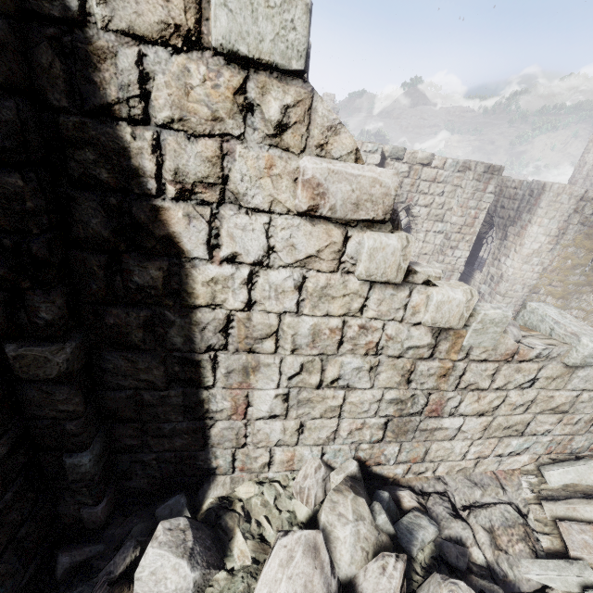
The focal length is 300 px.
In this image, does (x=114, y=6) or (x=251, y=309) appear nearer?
(x=114, y=6)

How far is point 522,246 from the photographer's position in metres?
13.0

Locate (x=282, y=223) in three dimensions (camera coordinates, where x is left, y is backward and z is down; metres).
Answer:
(0.11, -2.18, -0.54)

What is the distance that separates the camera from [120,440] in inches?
112

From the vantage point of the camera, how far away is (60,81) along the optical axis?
5.44 ft

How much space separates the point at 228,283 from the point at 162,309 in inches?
21.7

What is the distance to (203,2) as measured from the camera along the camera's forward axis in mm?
1594

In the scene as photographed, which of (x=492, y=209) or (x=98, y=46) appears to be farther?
(x=492, y=209)

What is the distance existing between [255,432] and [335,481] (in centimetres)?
104

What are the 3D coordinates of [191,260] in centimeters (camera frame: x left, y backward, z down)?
(78, -219, -26)

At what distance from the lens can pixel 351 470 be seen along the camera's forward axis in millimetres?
3295

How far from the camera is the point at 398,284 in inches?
102

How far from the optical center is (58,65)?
163 cm

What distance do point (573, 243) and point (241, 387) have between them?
16.7m

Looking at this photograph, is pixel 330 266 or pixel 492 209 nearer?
pixel 330 266

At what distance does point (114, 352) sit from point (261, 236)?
1536 millimetres

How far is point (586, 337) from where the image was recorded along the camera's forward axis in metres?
3.13

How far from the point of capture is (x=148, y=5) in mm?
1563

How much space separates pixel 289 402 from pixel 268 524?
3.86ft

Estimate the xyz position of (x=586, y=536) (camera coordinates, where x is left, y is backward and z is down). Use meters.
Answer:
(-3.18, -3.25, 2.63)

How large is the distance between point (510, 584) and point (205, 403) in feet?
11.9

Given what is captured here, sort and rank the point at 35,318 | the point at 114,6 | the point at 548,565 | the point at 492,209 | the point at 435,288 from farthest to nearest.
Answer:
the point at 492,209, the point at 548,565, the point at 435,288, the point at 35,318, the point at 114,6

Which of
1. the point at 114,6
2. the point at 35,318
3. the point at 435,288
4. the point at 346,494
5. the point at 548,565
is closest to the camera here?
the point at 114,6
